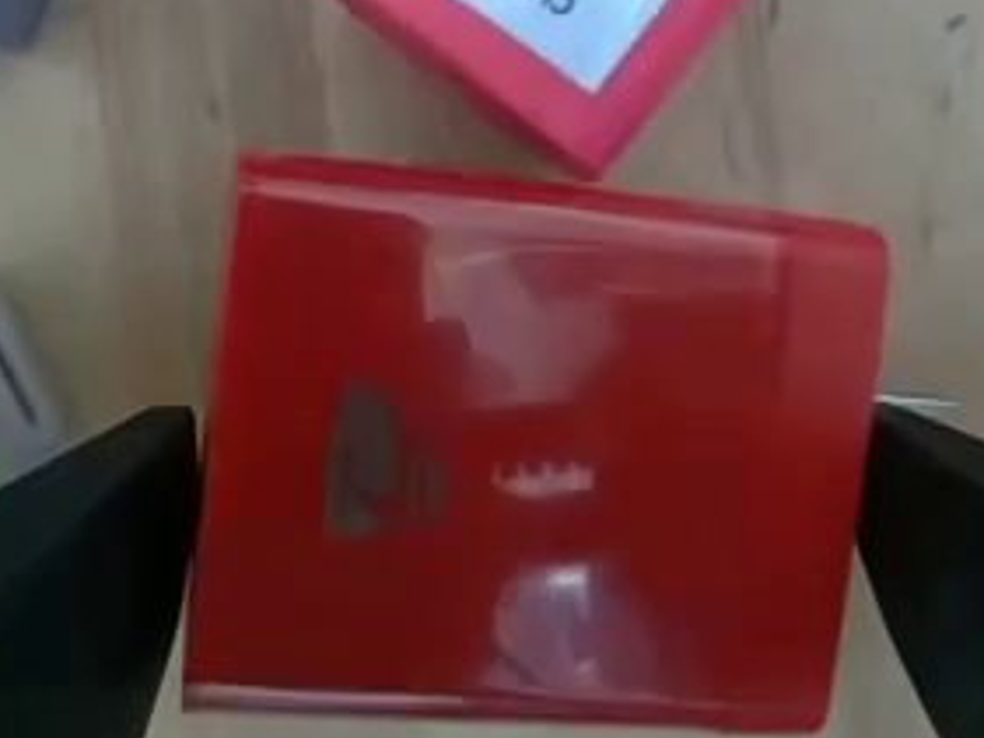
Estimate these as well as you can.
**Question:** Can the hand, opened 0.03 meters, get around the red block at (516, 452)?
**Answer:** No

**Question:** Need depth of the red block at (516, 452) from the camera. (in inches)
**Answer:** 3.4 inches

